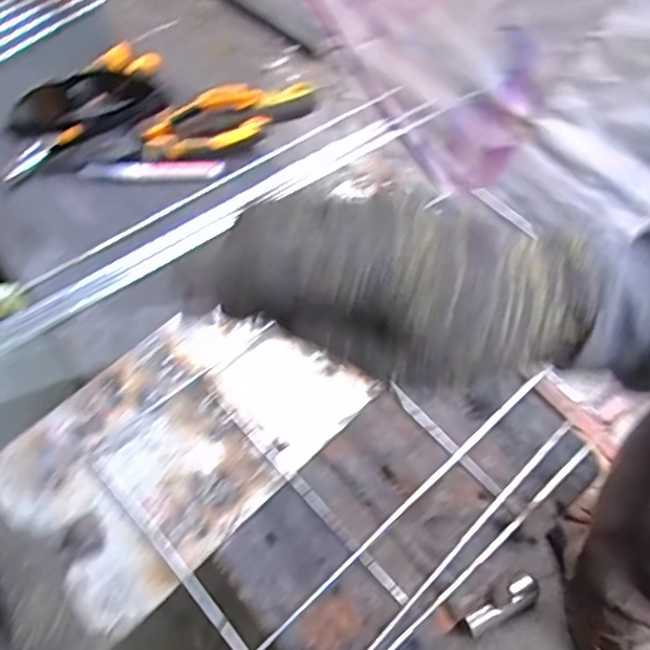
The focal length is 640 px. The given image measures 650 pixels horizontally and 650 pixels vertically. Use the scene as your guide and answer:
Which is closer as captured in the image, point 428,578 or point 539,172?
point 428,578

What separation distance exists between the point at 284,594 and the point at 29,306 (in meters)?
0.30

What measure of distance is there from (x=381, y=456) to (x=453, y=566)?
0.285 feet

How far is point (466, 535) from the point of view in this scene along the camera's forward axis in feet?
1.38

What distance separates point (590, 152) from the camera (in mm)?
785

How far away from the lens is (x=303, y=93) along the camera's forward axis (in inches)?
23.53

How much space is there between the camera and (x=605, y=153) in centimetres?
77.8

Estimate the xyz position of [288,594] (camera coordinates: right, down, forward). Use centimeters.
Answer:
(-2.3, 17.1, 40.5)

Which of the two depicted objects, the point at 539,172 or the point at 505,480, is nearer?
the point at 505,480

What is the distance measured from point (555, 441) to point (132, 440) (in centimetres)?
29.9

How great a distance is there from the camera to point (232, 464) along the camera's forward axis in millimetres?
447

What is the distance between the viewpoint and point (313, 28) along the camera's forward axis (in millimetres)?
1259

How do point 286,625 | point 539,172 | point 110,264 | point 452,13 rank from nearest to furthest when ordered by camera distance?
point 286,625, point 110,264, point 539,172, point 452,13

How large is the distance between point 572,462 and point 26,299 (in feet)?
1.42

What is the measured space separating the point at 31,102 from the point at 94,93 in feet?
0.18

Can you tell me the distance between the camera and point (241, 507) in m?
0.43

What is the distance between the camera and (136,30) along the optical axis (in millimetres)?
1355

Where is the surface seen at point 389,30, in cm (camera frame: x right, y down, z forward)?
(11.1, -50.5, 109.7)

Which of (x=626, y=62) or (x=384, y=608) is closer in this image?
(x=384, y=608)

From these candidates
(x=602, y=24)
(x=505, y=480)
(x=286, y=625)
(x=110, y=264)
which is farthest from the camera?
(x=602, y=24)

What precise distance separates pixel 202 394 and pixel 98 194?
0.22 meters

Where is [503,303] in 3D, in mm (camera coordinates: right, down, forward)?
(68, -8, 244)

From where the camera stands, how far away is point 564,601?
763 millimetres
